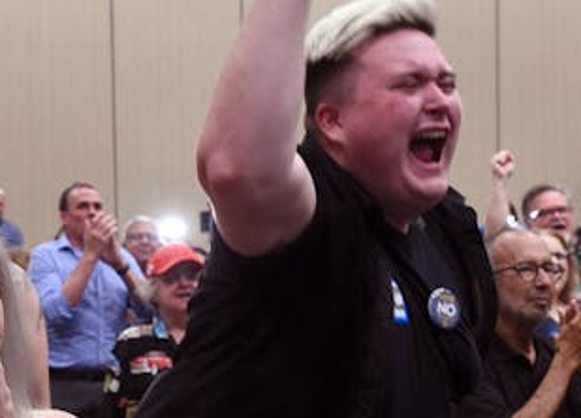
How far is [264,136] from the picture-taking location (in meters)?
1.31

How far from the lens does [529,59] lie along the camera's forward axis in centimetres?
963

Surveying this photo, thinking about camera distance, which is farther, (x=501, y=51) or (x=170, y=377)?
(x=501, y=51)

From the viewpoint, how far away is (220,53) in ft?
30.5

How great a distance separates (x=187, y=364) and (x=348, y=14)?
48 centimetres

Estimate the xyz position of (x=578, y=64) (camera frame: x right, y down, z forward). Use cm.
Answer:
(207, -103, 964)

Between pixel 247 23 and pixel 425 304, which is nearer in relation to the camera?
pixel 247 23

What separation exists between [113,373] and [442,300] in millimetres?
1939

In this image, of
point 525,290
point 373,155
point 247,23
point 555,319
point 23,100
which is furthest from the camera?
point 23,100

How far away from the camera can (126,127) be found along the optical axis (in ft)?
30.3

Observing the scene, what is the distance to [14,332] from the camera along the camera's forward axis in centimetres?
162

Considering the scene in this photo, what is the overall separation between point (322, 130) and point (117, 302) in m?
3.87

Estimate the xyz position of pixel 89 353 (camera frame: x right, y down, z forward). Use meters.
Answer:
(-0.85, 0.61, 5.35)

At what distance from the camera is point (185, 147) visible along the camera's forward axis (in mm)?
9272

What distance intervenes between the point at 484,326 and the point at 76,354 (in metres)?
3.64

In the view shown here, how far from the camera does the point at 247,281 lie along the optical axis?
4.89 feet

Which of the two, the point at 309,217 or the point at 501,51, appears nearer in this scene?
the point at 309,217

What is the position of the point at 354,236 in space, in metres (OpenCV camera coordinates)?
(0.07, 0.03, 1.50)

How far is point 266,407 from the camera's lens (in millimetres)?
1513

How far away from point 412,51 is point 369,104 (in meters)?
0.08

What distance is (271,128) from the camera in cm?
131

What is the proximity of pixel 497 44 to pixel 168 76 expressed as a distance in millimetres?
2411

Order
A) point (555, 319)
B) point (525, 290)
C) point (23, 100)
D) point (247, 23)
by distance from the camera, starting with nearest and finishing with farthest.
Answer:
1. point (247, 23)
2. point (525, 290)
3. point (555, 319)
4. point (23, 100)
